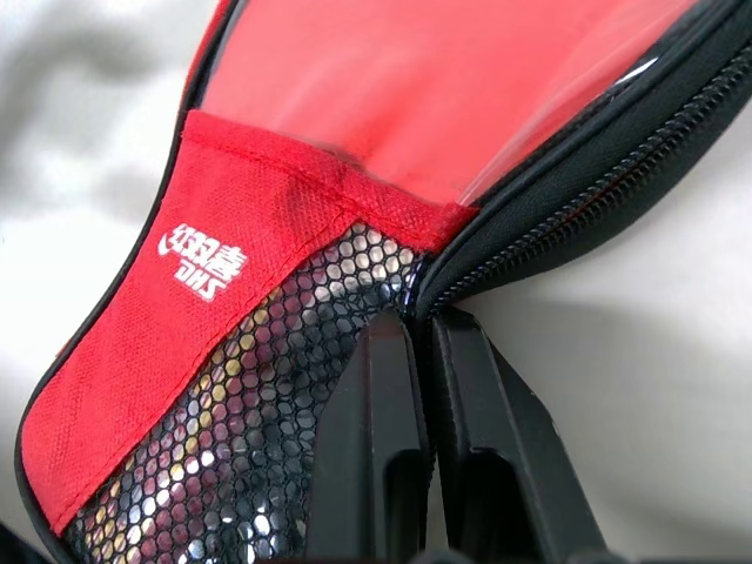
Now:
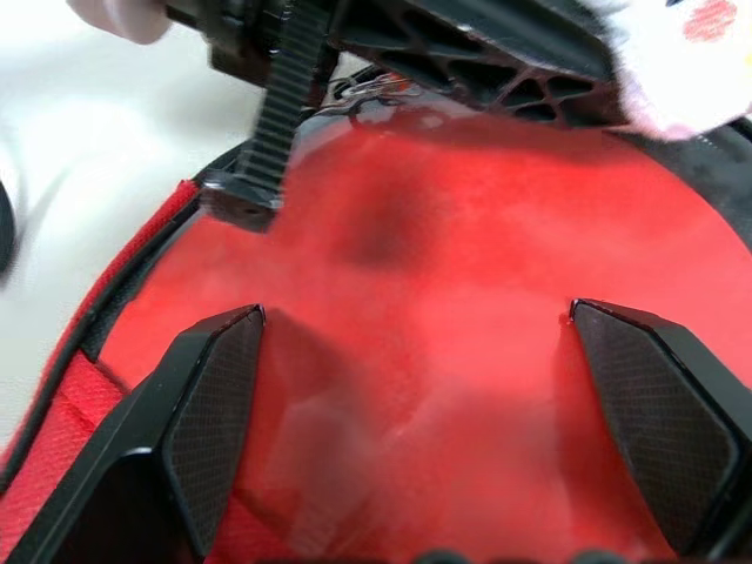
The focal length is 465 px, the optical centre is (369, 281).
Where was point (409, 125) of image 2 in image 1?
out of view
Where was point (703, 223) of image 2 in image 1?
out of view
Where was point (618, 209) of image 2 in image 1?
out of view
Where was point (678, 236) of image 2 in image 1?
out of view
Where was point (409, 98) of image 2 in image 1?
out of view
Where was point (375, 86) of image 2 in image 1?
out of view
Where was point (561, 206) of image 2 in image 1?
out of view
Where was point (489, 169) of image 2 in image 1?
out of view
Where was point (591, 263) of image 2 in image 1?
out of view
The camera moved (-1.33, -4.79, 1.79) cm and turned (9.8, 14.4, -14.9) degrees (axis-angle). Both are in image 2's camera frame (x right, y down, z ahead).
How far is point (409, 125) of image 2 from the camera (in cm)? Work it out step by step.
Match in image 1: out of view, so can't triangulate
Depth by eye: about 13.0 cm
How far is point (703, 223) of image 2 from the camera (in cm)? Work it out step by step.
Match in image 1: out of view, so can't triangulate
Depth by eye: about 11.4 cm
